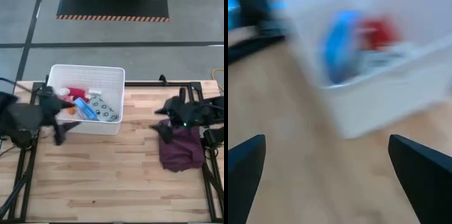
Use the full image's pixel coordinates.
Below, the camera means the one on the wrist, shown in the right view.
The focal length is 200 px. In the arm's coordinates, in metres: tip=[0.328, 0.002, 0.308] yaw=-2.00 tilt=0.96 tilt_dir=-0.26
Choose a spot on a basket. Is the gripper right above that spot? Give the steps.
Basket: at (389, 87)
Going straight down, the gripper lands at: (361, 213)
Error right in the image ≈ 0.069 m
Error up in the image ≈ 0.155 m
Image right, in the arm's axes = (cos(yaw), sin(yaw)) = (cos(-2.00), sin(-2.00)) = (-0.416, -0.909)
Image up, in the arm's axes = (-sin(yaw), cos(yaw)) = (0.909, -0.416)
Move = error right × image right + error up × image up = 0.069 × (-0.416, -0.909) + 0.155 × (0.909, -0.416) = (0.112, -0.127) m
Target = tip + move = (0.328, 0.002) + (0.112, -0.127) = (0.440, -0.125) m
Distance to move = √(0.112² + (-0.127)²) = 0.169 m
Lined up (within 0.02 m)? 0.169 ≥ 0.02, so no
